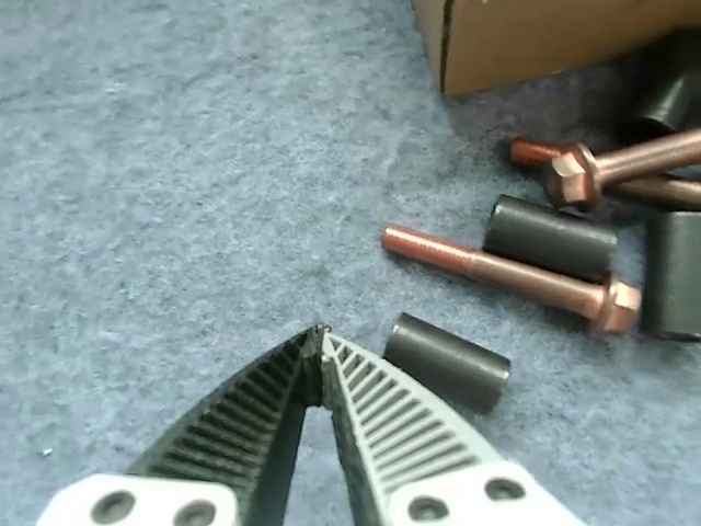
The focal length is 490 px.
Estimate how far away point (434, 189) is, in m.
0.166
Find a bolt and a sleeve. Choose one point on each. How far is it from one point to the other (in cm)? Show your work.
Bolt: pixel (504, 276), depth: about 14.8 cm
Sleeve: pixel (446, 361), depth: about 13.9 cm
Difference in the image plane: about 3.0 cm
Depth difference = 14.8 - 13.9 = 0.9 cm
Total distance = sqrt(difference in the image plane^2 + depth difference^2) = sqrt(3.0^2 + 0.9^2) = 3.1 cm
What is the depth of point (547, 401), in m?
0.148
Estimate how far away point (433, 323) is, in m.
0.157
